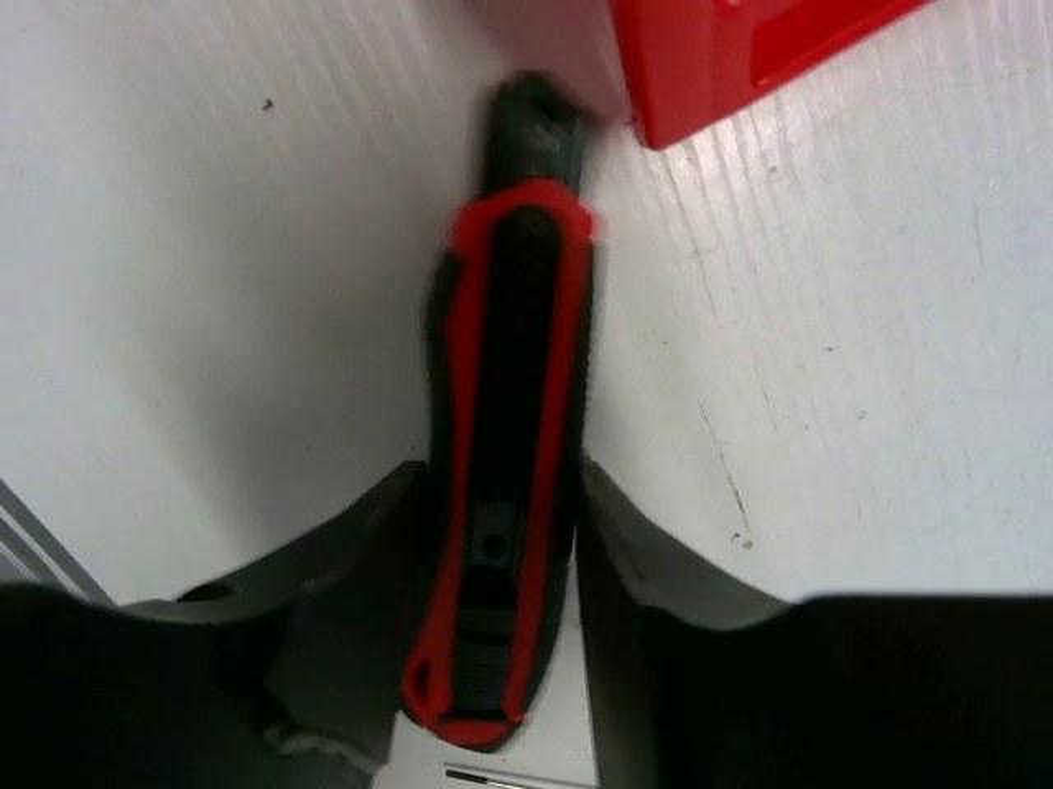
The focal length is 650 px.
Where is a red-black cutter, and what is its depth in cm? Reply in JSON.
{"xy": [510, 311], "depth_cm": 11.7}
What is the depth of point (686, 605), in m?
0.07
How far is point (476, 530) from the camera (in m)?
0.13
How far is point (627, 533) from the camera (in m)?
0.10
